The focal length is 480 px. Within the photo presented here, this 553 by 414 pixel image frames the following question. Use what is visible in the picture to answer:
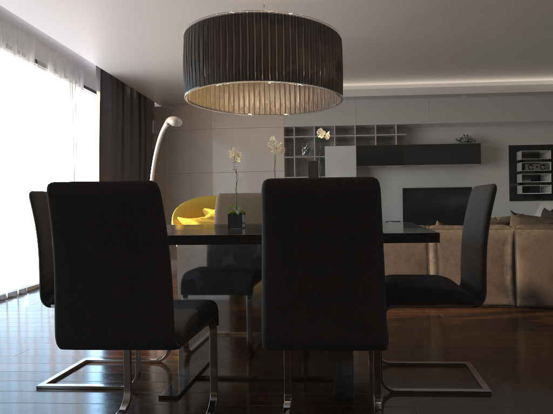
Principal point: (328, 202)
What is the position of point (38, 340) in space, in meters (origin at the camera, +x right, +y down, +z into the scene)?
(-1.93, 0.92, 3.14)

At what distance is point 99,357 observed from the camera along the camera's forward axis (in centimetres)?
277

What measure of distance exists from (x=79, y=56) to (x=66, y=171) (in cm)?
140

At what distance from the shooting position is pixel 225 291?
241cm

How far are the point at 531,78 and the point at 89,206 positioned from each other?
6921 mm

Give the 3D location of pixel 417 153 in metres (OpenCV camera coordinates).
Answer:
(1.37, -0.76, 7.38)

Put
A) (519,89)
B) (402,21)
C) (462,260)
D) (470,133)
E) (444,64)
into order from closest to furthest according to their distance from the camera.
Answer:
(462,260), (402,21), (444,64), (519,89), (470,133)

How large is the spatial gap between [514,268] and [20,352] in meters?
3.52

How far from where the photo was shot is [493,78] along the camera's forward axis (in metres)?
7.00

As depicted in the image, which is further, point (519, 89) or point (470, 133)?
point (470, 133)

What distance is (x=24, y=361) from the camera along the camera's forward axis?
107 inches

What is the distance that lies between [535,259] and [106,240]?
10.8 feet

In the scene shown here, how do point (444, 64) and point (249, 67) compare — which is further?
point (444, 64)

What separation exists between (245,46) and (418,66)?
15.3ft

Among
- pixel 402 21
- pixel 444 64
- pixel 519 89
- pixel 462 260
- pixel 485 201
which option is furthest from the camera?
pixel 519 89

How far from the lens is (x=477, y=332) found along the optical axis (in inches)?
126

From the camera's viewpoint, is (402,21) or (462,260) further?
(402,21)

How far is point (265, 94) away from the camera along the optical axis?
2312 millimetres

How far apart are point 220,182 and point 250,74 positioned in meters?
5.68

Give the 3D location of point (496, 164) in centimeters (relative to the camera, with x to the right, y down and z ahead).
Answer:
(271, -61, 769)

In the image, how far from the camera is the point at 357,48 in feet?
18.2

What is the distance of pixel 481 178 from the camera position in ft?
25.3

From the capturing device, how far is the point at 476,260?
2215 millimetres
